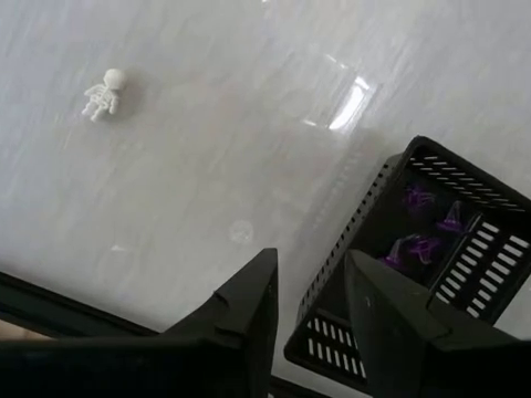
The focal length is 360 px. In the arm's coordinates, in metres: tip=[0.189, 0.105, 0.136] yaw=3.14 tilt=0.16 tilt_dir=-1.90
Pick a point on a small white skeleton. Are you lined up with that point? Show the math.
Small white skeleton: at (102, 94)
Spot straight below the gripper: (286, 188)
Gap right in the picture ≈ -0.114 m
Gap up in the picture ≈ 0.063 m
Picture right, in the arm's axes = (cos(yaw), sin(yaw)) = (cos(3.14), sin(3.14)) = (-1.000, 0.002)
Picture up, in the arm's axes = (-sin(yaw), cos(yaw)) = (-0.002, -1.000)
Move = gap right * picture right + gap up * picture up = -0.114 * (-1.000, 0.002) + 0.063 * (-0.002, -1.000) = (0.114, -0.063) m
Goal = tip + move = (0.189, 0.105) + (0.114, -0.063) = (0.303, 0.042) m
Length of the move = sqrt(0.114^2 + (-0.063)^2) = 0.130 m
Lined up (within 0.02 m)? 0.130 >= 0.02, so no
